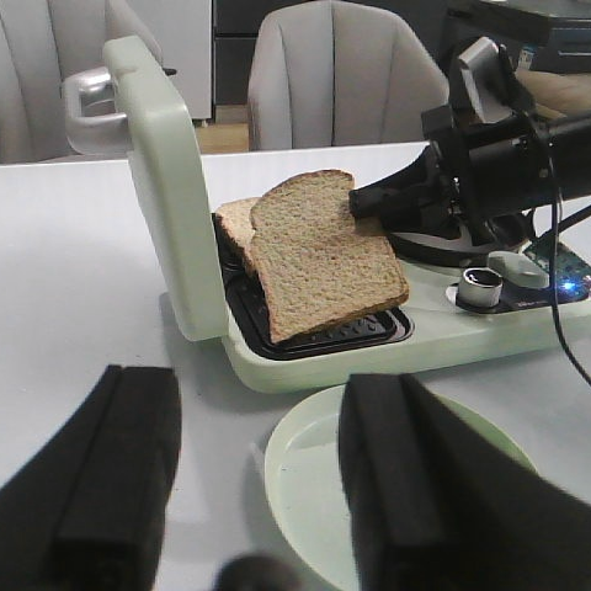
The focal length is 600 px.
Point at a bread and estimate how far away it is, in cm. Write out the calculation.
Position in the image: (329, 271)
Edges: (256, 268), (381, 231)
Span in pixels = √((381 - 256)² + (268 - 231)²) = 130 px
Physical span ≈ 9.9 cm
Depth = focal length · physical span / span in pixels = 600 · 9.9 / 130 = 45.7 cm
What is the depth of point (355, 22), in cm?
143.1
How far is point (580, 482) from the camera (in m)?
0.428
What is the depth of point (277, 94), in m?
1.365
